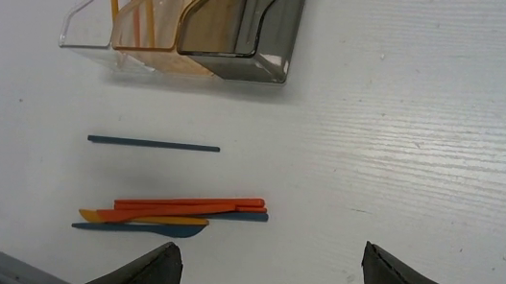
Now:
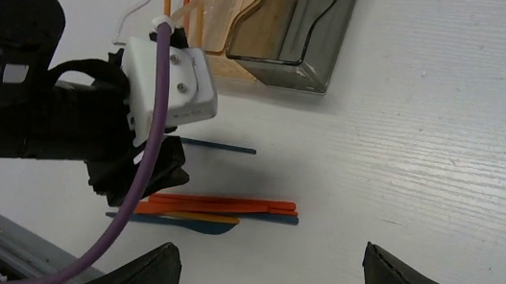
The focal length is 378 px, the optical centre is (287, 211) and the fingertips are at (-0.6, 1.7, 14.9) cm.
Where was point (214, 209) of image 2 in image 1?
[182, 211]
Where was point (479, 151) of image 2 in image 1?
[442, 132]
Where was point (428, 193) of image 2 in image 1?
[395, 179]
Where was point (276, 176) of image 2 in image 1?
[241, 172]
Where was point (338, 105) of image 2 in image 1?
[298, 94]
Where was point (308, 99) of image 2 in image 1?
[268, 90]
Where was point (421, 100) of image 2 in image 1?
[382, 84]
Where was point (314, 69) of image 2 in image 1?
[271, 59]
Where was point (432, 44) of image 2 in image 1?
[388, 25]
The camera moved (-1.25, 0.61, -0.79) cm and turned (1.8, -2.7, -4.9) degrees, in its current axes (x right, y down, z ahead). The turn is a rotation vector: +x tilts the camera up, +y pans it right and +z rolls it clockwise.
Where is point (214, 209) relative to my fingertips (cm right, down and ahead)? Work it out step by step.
In image 1: (182, 211)
Lens distortion: small, but the shift is too small to rely on once the turn is undone
Estimated depth ≈ 38.4 cm
Right of the camera = (x − centre x) × depth / focal length = (214 − 287) × 38.4 / 378 = -7.4 cm
Down from the camera = (y − centre y) × depth / focal length = (209 − 211) × 38.4 / 378 = -0.2 cm
Offset = (right, down, depth) − fingertips = (-7.4, -0.2, 38.4) − (-0.6, 1.7, 14.9) = (-6.8, -1.9, 23.5) cm
Is that point where the fingertips would close? no
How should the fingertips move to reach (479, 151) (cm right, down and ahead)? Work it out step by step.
In image 1: (442, 132)
Lens distortion: small, but the shift is too small to rely on once the turn is undone
Estimated depth ≈ 28.8 cm
Right of the camera ≈ 14.8 cm
Down from the camera ≈ -4.6 cm
Offset = (right, down, depth) − fingertips = (14.8, -4.6, 28.8) − (-0.6, 1.7, 14.9) = (15.4, -6.3, 13.9) cm
Is that point where the fingertips would close? no
